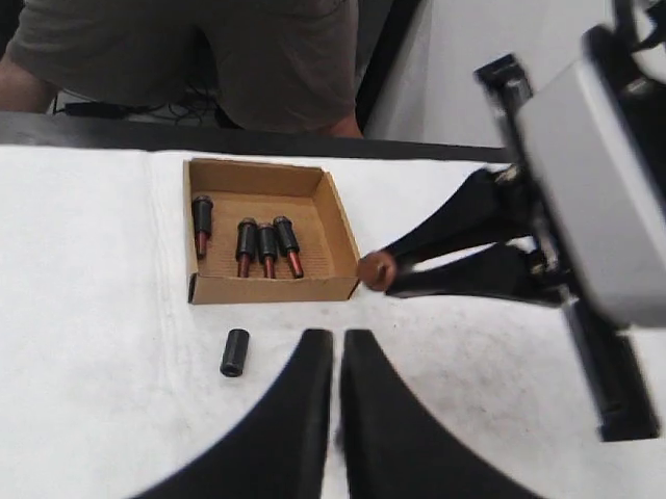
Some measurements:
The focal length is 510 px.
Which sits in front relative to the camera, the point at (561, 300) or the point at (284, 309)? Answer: the point at (561, 300)
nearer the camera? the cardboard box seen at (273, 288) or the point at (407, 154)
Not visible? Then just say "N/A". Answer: the cardboard box seen at (273, 288)
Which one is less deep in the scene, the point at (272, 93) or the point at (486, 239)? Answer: the point at (486, 239)
